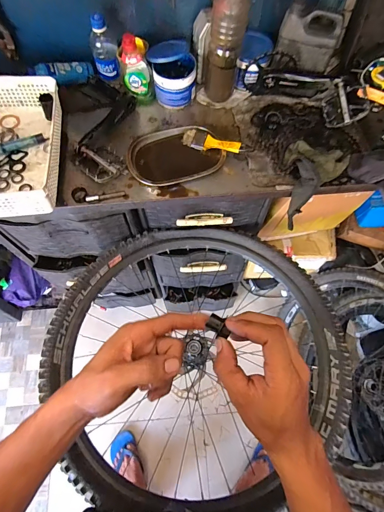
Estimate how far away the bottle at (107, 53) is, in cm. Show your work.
Edges: (96, 12), (112, 84)
True size parallel to the image plane ≈ 17.7 cm
Apparent size = √((112 - 96)² + (84 - 12)²) = 74 px
Focal length ≈ 320 px
Depth = focal length × true size / apparent size = 320 × 17.7 / 74 = 76.5 cm
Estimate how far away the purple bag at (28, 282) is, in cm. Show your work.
Edges: (11, 260), (50, 291)
True size parallel to the image plane ≈ 19.7 cm
Apparent size = √((50 - 11)² + (291 - 260)²) = 50 px
Depth = focal length × true size / apparent size = 320 × 19.7 / 50 = 126.1 cm
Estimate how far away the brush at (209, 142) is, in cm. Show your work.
Edges: (184, 134), (240, 152)
True size parallel to the image plane ≈ 13.6 cm
Apparent size = √((240 - 184)² + (152 - 134)²) = 59 px
Depth = focal length × true size / apparent size = 320 × 13.6 / 59 = 73.8 cm
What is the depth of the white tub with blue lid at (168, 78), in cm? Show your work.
Edges: (171, 40), (171, 108)
True size parallel to the image plane ≈ 17.1 cm
Apparent size = 108 - 40 = 68 px
Depth = focal length × true size / apparent size = 320 × 17.1 / 68 = 80.5 cm
